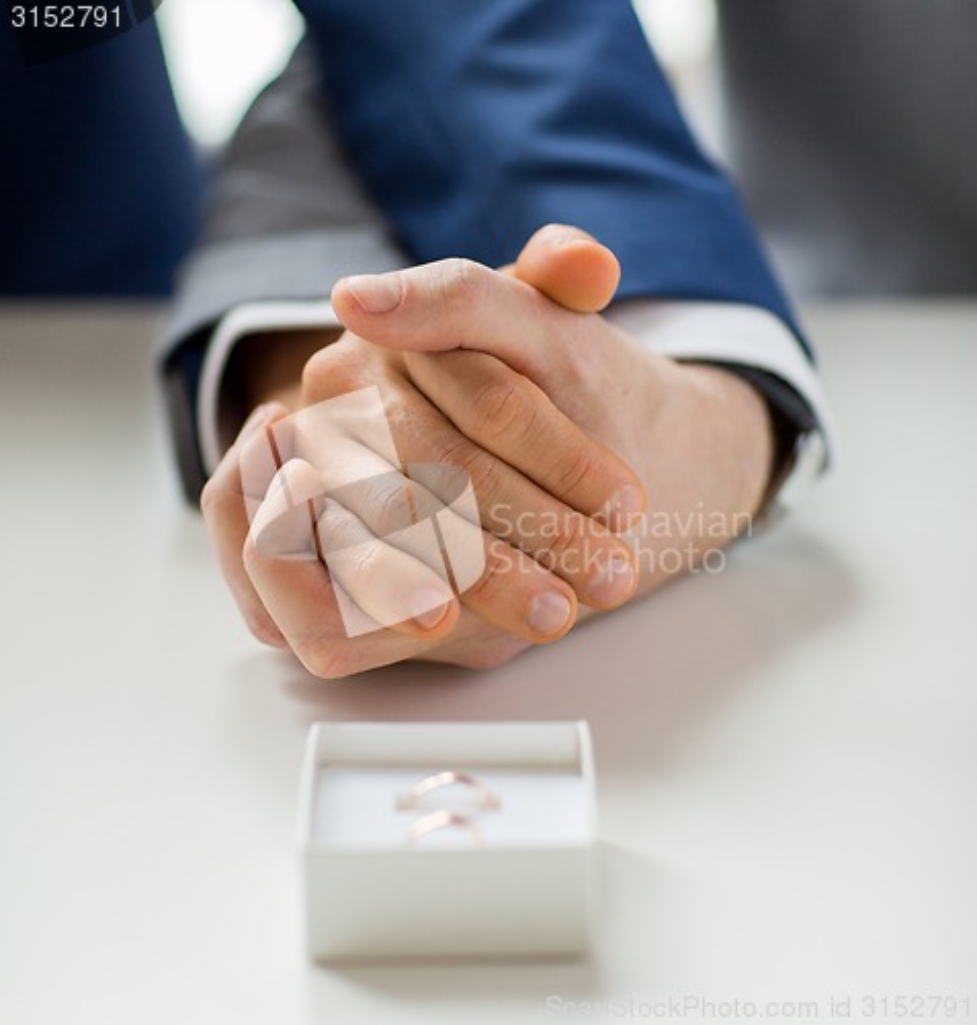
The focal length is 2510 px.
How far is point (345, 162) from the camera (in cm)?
84.5
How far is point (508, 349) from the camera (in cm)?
64.3
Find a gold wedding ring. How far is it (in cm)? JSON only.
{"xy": [447, 782], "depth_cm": 58.1}
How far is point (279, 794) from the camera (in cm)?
61.5
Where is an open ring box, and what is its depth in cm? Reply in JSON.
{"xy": [447, 839], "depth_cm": 56.1}
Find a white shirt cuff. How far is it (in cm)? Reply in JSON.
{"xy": [728, 345], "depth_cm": 71.8}
